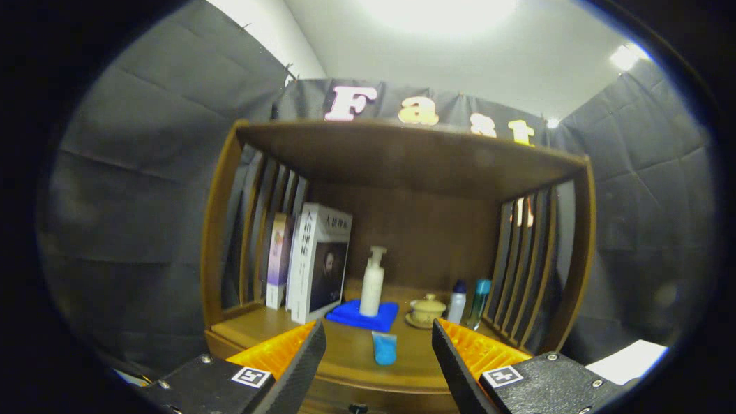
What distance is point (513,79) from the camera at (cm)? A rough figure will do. 149 cm
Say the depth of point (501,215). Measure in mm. 523 mm
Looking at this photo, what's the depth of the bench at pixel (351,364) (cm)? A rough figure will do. 26 cm
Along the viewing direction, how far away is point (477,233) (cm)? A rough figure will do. 55 cm
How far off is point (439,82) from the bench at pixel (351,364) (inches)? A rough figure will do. 85 in
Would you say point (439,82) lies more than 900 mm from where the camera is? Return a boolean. True
